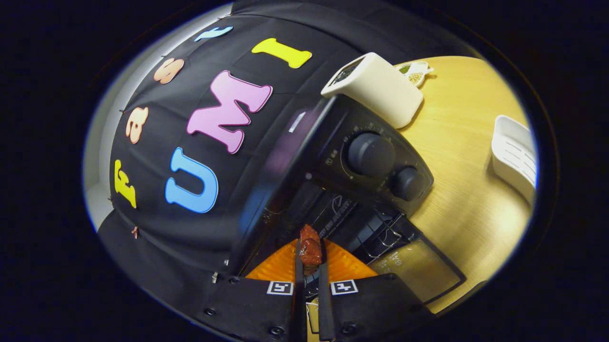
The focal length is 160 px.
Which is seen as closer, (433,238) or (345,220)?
(433,238)

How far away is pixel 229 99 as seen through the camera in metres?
0.544

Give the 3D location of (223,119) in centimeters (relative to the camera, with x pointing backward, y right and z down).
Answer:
(-57.1, -37.5, -29.1)

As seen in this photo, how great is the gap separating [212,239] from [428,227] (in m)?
0.944

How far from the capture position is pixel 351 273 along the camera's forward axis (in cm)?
7.4

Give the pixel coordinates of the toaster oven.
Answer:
[361, 161]

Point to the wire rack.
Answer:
[381, 233]

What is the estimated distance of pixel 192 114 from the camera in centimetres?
51.9

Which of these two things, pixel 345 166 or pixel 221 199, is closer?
pixel 345 166

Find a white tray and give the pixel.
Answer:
(513, 156)

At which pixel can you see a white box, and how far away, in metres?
(378, 87), 0.192 metres

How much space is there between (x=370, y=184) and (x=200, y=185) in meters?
0.761

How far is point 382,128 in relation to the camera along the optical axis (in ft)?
0.361

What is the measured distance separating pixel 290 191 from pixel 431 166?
0.682 ft

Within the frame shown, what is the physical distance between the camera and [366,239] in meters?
0.214

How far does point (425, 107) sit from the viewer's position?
0.694 ft

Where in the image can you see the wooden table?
(466, 143)

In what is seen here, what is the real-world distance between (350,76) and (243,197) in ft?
2.244

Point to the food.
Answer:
[310, 248]

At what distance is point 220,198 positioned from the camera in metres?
0.660

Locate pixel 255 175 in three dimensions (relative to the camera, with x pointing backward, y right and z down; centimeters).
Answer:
(-66.8, -24.0, -1.2)

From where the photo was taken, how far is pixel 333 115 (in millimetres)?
97

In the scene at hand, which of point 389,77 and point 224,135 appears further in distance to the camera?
point 224,135
